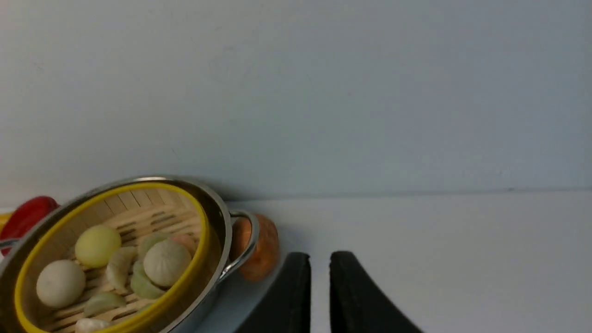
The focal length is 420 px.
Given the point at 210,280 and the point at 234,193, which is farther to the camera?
the point at 234,193

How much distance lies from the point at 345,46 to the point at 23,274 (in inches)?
17.08

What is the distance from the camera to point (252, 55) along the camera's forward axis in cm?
48.9

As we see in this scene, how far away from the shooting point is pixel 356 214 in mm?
593

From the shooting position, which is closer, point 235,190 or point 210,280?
point 210,280

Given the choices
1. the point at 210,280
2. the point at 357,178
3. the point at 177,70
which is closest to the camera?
the point at 210,280

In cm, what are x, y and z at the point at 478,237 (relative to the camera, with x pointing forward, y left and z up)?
(53.2, -23.2, -8.5)

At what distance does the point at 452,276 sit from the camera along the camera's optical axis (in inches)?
19.36

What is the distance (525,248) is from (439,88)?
22.2 centimetres

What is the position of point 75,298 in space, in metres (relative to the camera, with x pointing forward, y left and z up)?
(0.472, 0.247, -0.144)

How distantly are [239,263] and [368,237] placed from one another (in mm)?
190

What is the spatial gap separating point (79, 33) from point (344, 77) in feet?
1.024

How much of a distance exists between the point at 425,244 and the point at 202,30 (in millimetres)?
374

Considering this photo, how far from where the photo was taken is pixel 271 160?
60.1cm

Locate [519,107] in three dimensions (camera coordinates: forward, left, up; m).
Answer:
(0.497, -0.264, 0.075)

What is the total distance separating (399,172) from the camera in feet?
1.927

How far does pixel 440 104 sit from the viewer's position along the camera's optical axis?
0.507 m

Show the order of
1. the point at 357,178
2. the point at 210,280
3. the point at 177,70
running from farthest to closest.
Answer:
the point at 357,178 > the point at 177,70 > the point at 210,280

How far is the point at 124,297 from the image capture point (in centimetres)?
46.8

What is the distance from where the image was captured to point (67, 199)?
0.703 m

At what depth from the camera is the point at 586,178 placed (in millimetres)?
556

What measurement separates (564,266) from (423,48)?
11.78 inches
